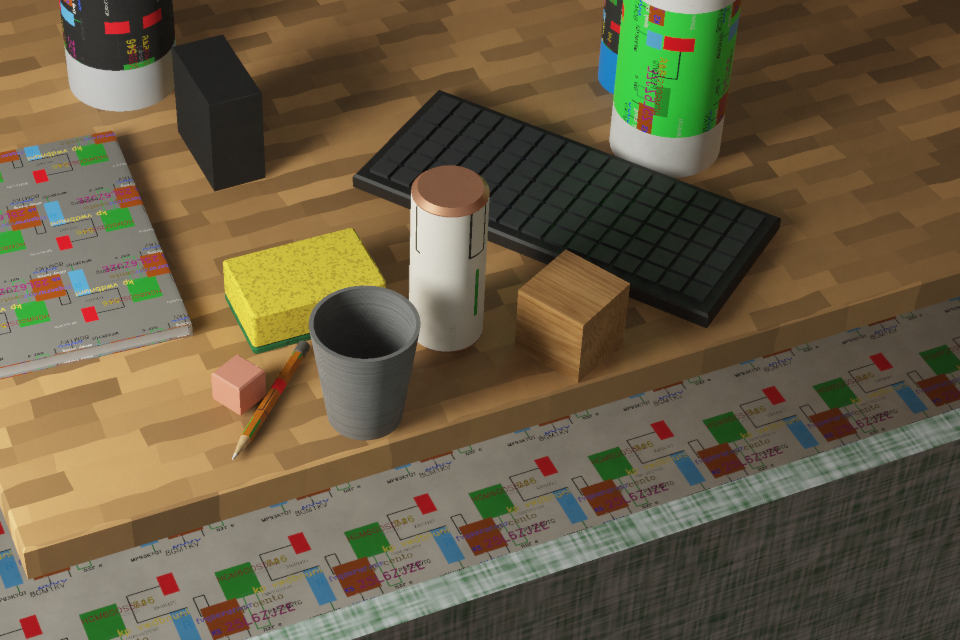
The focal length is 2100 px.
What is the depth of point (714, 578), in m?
1.134
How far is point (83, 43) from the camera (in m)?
1.642
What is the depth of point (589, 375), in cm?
148.1
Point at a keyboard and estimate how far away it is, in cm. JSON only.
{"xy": [582, 205], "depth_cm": 158.9}
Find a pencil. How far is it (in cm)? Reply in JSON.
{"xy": [272, 396], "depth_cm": 144.2}
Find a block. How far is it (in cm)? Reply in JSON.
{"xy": [571, 315], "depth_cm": 144.3}
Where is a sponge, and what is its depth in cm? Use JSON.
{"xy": [293, 285], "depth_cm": 148.2}
